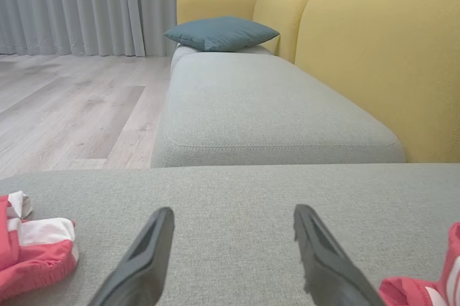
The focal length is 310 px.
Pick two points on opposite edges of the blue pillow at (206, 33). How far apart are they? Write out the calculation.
Physical size ≈ 65.6 cm
Opposite edges: (164, 33), (278, 33)
Apparent size = 278 − 164 = 114 px
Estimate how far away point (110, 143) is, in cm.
140.3
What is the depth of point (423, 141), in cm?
67.8
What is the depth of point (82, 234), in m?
0.304
